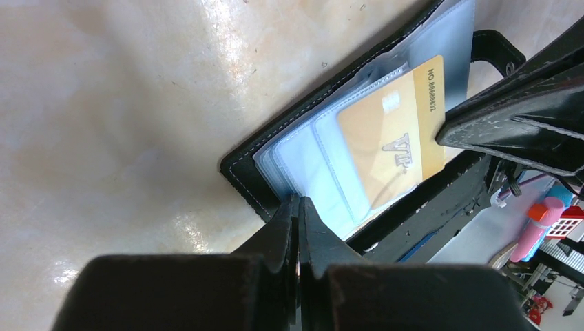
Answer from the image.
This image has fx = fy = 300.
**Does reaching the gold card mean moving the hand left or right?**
The answer is right.

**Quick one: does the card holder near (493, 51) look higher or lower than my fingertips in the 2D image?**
In the 2D image, the card holder near (493, 51) appears higher than the fingertips.

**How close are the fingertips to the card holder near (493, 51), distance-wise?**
0.149 meters from the fingertips.

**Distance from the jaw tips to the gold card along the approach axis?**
0.027 meters.

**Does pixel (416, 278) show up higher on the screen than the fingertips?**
No.

